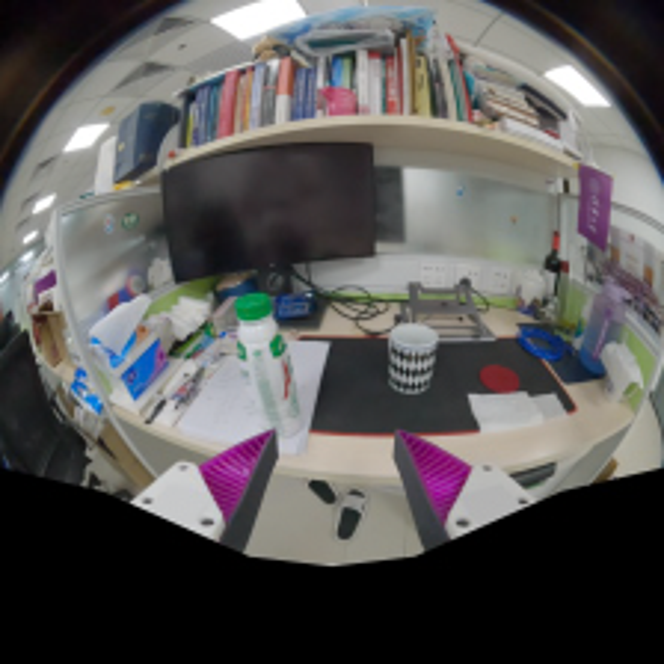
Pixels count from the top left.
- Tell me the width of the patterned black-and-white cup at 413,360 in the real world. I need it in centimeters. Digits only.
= 7.2
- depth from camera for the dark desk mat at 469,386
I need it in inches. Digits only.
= 16.2
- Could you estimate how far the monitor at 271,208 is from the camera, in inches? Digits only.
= 22.9
